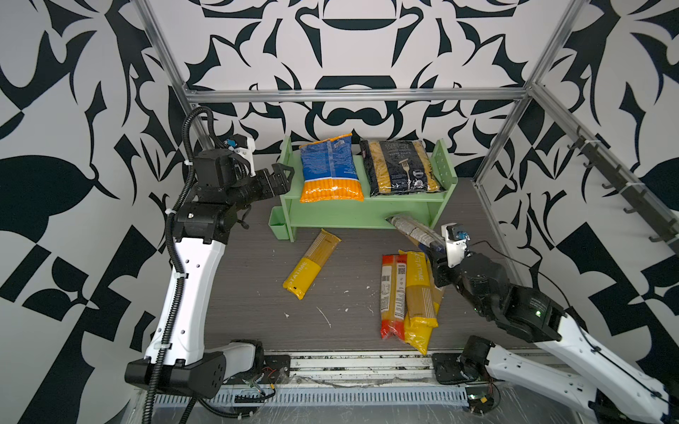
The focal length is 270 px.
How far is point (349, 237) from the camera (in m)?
1.04
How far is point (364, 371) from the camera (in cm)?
75.3
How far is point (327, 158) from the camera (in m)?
0.83
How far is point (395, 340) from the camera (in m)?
0.78
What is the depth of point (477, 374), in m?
0.66
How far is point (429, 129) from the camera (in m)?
1.08
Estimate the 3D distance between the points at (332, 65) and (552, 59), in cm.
69.7
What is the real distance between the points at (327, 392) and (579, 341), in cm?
58.2
